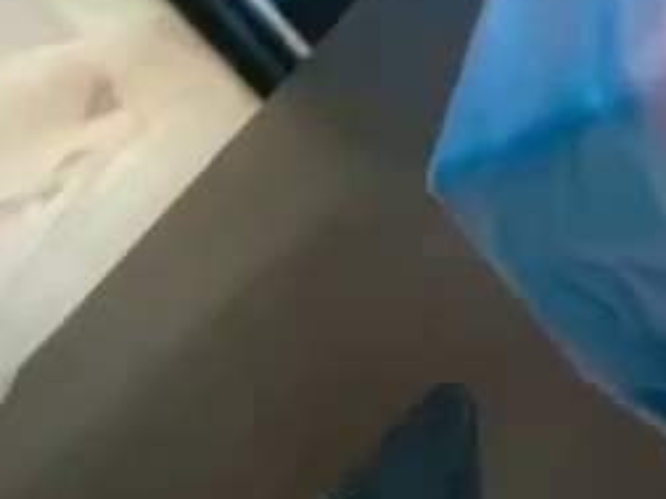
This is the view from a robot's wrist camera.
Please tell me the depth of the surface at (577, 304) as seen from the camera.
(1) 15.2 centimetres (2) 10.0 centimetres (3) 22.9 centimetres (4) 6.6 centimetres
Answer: (2)
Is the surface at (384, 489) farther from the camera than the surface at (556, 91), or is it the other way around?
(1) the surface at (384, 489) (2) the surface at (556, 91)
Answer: (2)
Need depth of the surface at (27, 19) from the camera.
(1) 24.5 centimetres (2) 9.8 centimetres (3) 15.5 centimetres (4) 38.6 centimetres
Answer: (4)
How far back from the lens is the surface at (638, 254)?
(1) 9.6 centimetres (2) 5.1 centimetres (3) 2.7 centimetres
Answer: (1)
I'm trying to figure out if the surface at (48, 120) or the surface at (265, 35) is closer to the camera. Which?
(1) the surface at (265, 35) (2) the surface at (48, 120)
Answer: (2)
